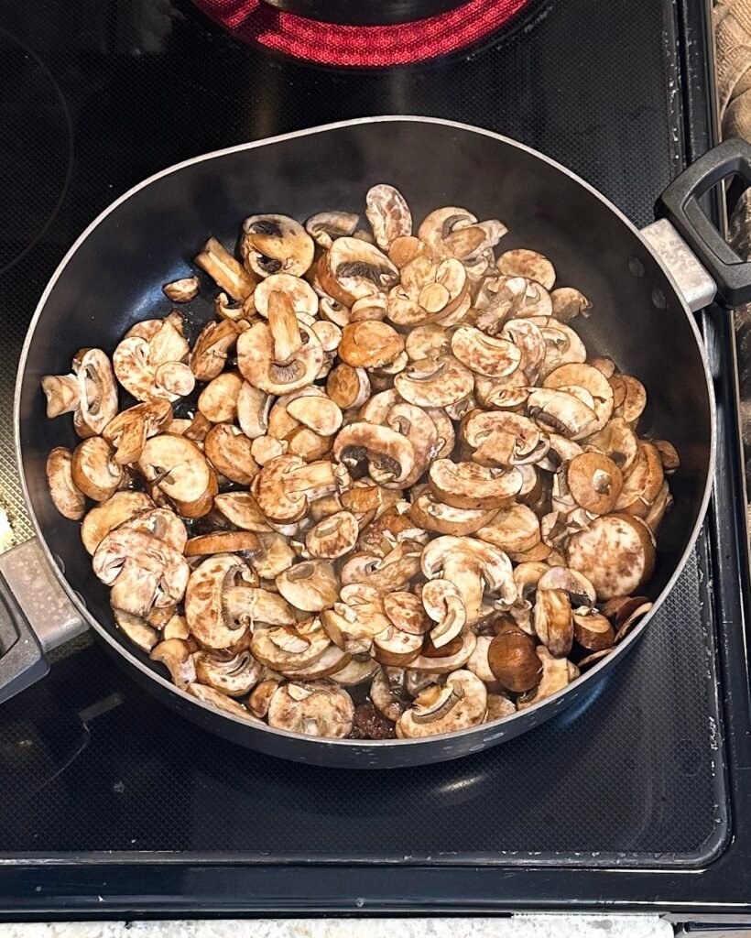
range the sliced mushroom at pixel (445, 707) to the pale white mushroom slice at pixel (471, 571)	6.0 centimetres
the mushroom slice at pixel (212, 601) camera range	62.0 centimetres
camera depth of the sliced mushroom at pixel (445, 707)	61.1 centimetres
